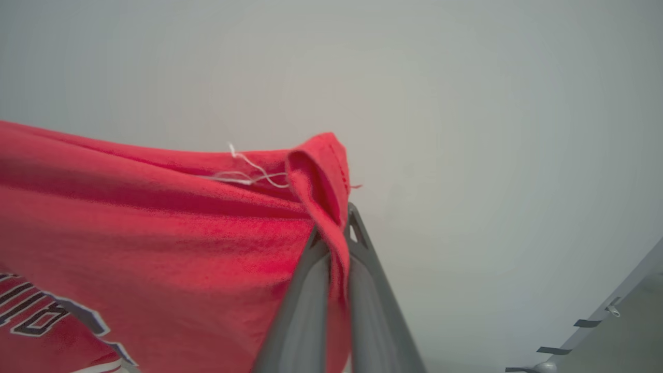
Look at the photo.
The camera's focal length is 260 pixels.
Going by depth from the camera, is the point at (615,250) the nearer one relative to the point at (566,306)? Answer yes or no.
yes
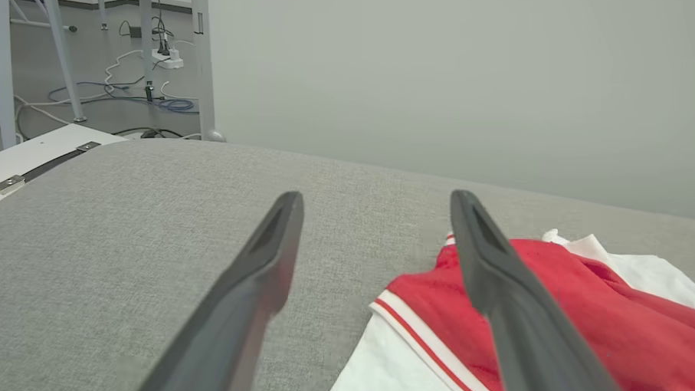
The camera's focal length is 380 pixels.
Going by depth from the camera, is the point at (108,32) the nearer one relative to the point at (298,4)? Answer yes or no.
no
